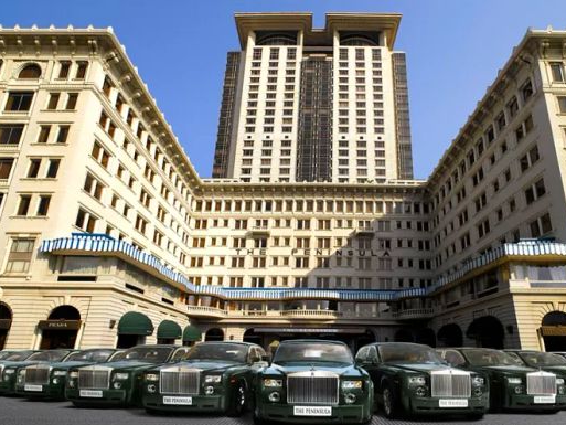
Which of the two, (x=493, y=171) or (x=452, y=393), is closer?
(x=452, y=393)

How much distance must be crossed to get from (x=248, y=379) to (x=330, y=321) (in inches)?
1514

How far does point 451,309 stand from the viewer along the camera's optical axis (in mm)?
36944

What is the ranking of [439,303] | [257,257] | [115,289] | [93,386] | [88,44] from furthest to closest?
[257,257] > [439,303] > [88,44] > [115,289] > [93,386]

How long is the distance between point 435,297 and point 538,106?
71.8ft

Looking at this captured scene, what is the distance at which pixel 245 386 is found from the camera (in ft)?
32.5

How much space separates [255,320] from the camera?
1905 inches

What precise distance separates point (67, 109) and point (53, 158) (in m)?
4.37

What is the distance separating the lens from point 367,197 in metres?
56.5

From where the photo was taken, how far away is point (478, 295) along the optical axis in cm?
3211

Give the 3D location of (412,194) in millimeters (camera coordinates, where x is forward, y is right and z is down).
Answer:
(56194, 18209, -2470)

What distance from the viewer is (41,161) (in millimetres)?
32114

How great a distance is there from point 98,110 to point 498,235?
35630 millimetres

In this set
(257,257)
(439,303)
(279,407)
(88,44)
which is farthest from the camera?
(257,257)

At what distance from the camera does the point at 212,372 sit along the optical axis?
30.0 feet

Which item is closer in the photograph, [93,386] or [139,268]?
[93,386]

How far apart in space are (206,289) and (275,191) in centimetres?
1760

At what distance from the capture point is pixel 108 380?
10.4 m

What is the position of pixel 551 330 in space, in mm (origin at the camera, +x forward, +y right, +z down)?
(25634, 17655, 7782)

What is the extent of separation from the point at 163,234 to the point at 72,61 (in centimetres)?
1893

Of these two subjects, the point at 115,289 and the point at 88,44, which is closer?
the point at 115,289

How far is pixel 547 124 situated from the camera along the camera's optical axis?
29966 mm

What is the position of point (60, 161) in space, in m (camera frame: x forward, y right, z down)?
(31.77, -16.56, -3.78)
